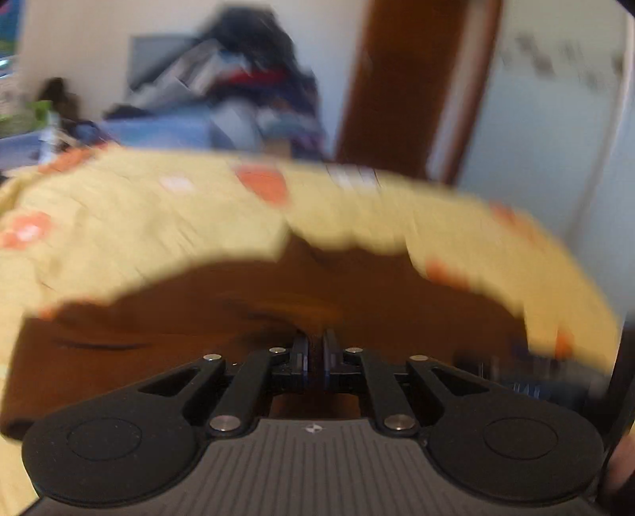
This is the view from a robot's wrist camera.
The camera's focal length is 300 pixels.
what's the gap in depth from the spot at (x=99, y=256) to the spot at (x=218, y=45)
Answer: ~106 cm
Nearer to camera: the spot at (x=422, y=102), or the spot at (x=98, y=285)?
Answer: The spot at (x=98, y=285)
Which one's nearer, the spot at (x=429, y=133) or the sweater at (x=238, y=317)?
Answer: The sweater at (x=238, y=317)
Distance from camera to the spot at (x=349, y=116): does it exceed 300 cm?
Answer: Nope
